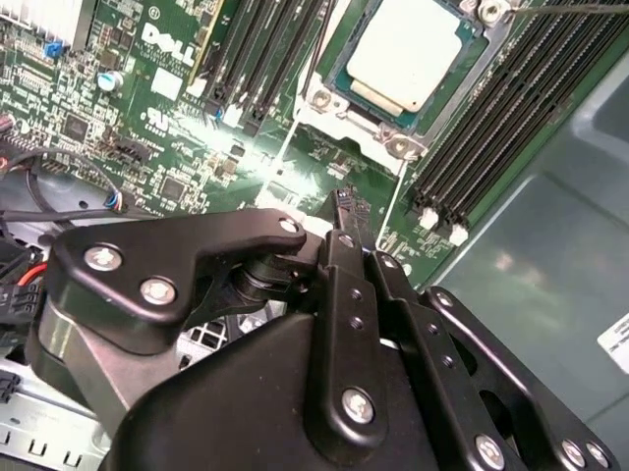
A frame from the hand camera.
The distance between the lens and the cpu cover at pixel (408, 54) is 7.0 inches.
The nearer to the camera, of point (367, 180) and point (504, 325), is point (504, 325).
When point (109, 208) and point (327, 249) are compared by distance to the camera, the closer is point (327, 249).
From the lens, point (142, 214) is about 8.7 inches away.
